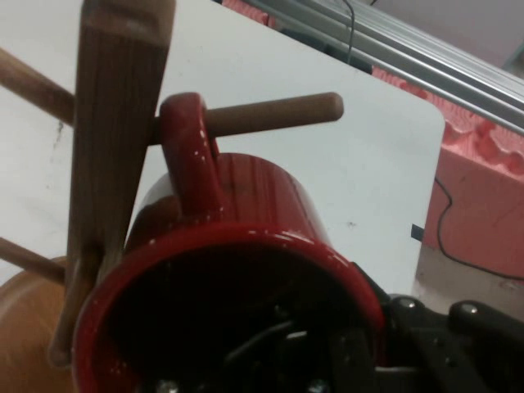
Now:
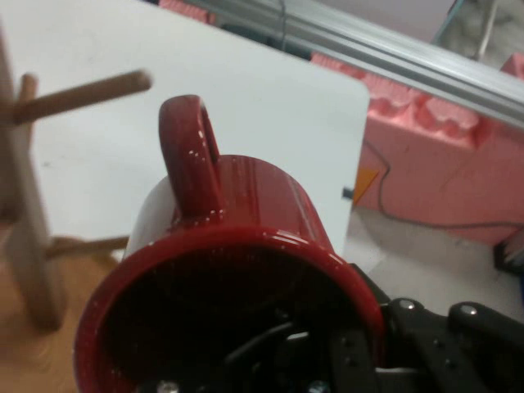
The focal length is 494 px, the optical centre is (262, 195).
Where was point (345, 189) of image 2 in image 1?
[414, 228]
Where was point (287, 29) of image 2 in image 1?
[354, 41]
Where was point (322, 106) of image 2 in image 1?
[392, 129]
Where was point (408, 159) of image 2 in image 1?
[461, 189]
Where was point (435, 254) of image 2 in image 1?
[477, 292]
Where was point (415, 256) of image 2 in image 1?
[455, 292]
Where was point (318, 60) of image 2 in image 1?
[378, 75]
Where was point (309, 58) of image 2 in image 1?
[371, 72]
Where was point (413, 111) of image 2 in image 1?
[473, 140]
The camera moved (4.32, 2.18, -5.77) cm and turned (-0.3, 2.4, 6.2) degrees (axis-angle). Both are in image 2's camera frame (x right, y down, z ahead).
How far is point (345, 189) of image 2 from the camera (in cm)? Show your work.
Same point in image 1: (414, 228)
Lens distortion: small
With the camera's turn undone = (414, 228) rotated by (0.3, -2.4, -6.2) degrees = (394, 210)
Parallax in x = 394 - 345 = 49 px
Pixels from centre = 394 - 262 = 132 px
Depth = (focal length · move right - pixels from centre · move ahead) / parallax = (494 · 4.32 - 132 · (-5.77)) / 49 = (2134.08 - (-761.64)) / 49 = 2895.72 / 49 = 59.1 cm
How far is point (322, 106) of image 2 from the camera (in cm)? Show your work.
Same point in image 1: (392, 129)
Lens distortion: small
With the camera's turn undone = (392, 129) rotated by (0.3, -2.4, -6.2) degrees = (362, 115)
Parallax in x = 362 - 322 = 40 px
Pixels from centre = 362 - 262 = 100 px
Depth = (focal length · move right - pixels from centre · move ahead) / parallax = (494 · 4.32 - 100 · (-5.77)) / 40 = (2134.08 - (-577)) / 40 = 2711.08 / 40 = 67.8 cm
